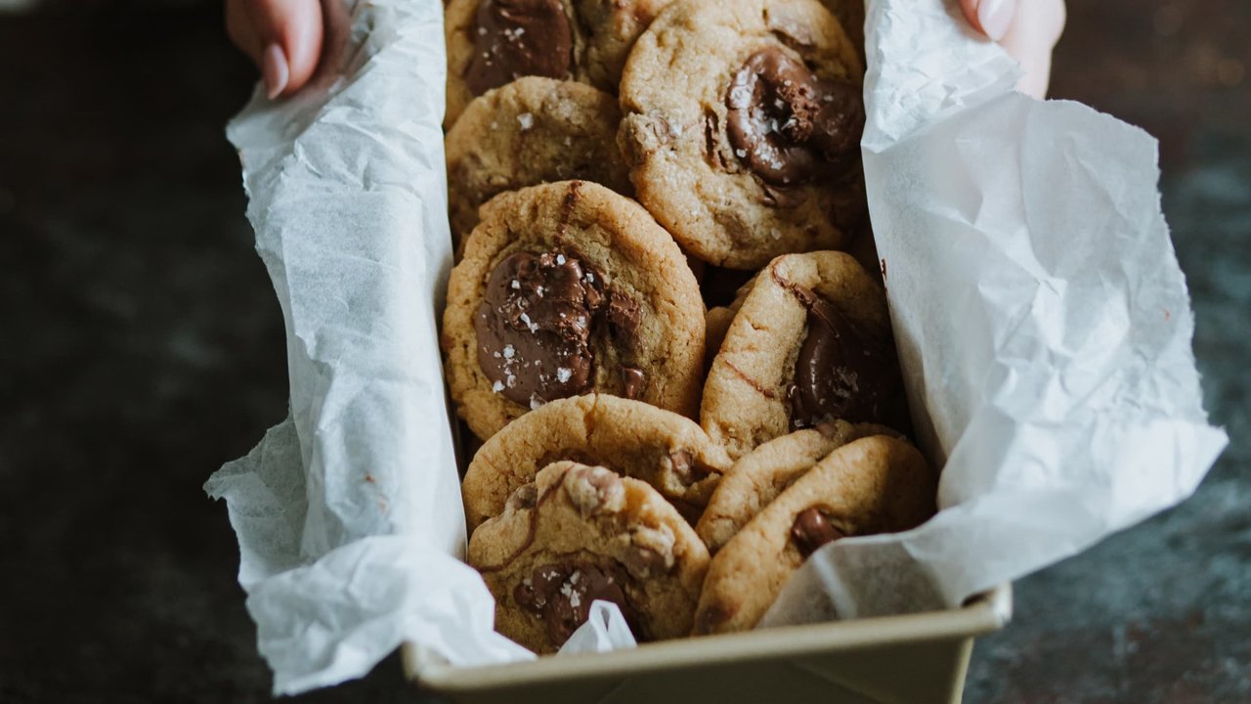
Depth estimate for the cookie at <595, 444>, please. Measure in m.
0.482 m
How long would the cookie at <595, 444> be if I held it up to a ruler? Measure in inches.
2.8 in
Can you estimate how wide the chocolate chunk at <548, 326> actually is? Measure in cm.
4.5 cm
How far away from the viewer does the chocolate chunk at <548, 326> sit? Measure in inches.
20.1 in
